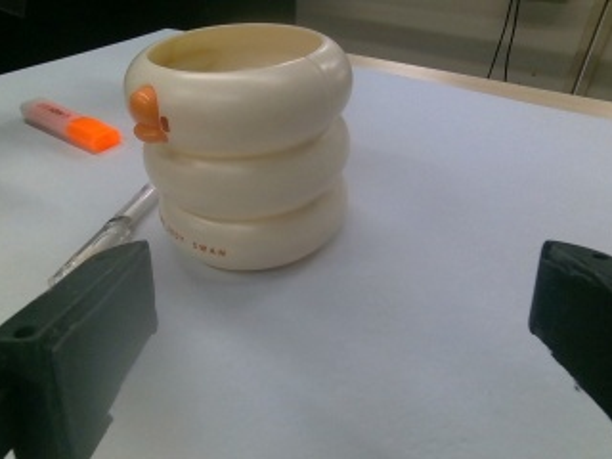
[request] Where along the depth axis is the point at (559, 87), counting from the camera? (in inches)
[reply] 49.6 inches.
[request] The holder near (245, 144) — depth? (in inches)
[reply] 6.4 inches.
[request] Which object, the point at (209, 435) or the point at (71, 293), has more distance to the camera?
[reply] The point at (209, 435).
